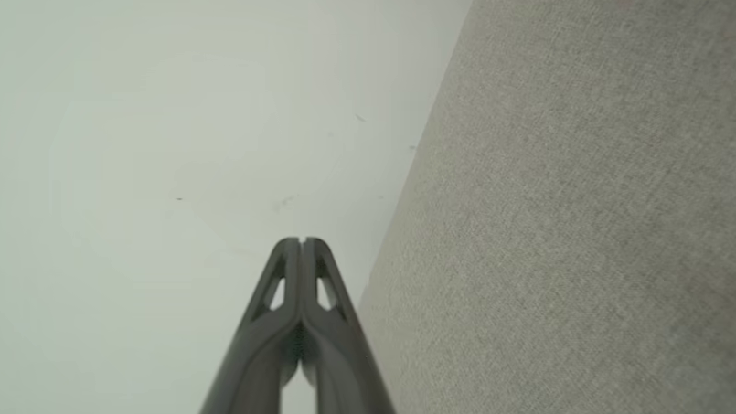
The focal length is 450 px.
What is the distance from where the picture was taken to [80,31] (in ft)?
1.204

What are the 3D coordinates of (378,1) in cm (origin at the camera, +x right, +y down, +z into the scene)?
(0.8, -18.5, 39.9)

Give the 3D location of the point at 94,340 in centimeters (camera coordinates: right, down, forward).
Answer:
(-32.3, 16.0, 49.8)

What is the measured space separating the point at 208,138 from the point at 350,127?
142 millimetres

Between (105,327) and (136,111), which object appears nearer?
(136,111)

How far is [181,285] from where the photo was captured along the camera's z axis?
1.594 ft

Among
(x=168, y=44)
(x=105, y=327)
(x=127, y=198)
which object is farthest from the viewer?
(x=105, y=327)

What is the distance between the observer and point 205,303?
0.501m

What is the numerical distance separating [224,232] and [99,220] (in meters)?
0.132

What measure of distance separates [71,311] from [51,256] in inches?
2.87

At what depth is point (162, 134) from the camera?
41.4 cm

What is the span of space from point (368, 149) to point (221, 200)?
0.527 feet

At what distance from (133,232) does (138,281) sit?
0.061 metres

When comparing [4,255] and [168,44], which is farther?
[4,255]

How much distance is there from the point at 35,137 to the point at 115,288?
18.4 cm

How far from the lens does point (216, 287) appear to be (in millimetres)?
494

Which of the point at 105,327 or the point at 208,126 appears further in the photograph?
the point at 105,327

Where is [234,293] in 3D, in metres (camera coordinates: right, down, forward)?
(-0.153, 0.100, 0.502)

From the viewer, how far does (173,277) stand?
48.0 centimetres

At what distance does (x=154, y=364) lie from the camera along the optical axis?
525 millimetres

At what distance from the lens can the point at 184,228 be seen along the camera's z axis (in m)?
0.458

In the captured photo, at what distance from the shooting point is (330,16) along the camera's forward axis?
39.7cm

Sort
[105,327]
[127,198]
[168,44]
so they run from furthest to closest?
1. [105,327]
2. [127,198]
3. [168,44]
